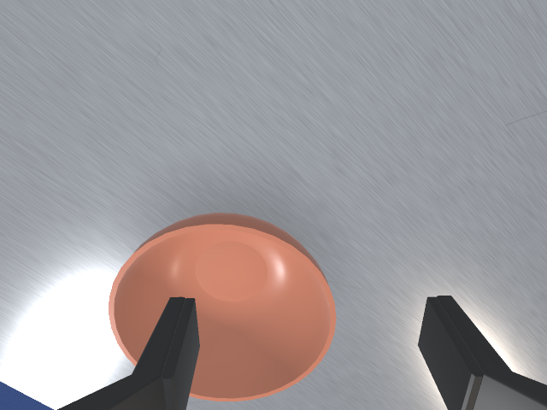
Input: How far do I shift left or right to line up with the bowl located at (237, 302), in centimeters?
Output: It comes to 3.4 cm to the left.
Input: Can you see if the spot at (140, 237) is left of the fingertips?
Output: yes
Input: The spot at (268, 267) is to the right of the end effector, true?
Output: no
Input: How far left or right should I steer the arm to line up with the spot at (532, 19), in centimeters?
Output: Something like 12.6 cm to the right.
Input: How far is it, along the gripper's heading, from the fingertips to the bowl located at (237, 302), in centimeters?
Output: 14.2 cm in the pointing direction.
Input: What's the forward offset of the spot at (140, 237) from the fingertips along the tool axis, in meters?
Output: Around 0.146 m to go.
